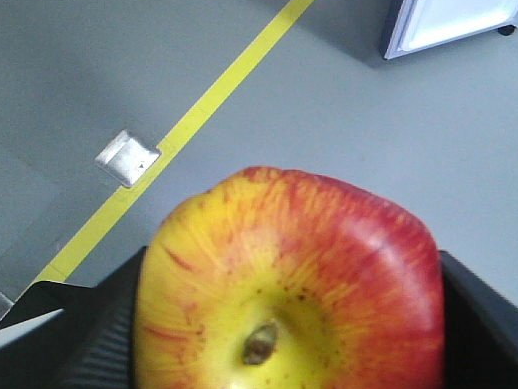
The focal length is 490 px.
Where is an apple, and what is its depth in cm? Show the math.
Position in the image: (290, 292)
Edges: (137, 292), (441, 292)
Apparent size = 441 − 137 = 304 px
True size ≈ 6.1 cm
Distance = focal length × true size ÷ apparent size = 490 × 6.1 ÷ 304 = 9.8 cm
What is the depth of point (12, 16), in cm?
136.5
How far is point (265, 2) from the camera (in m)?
1.40
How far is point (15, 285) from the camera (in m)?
1.06
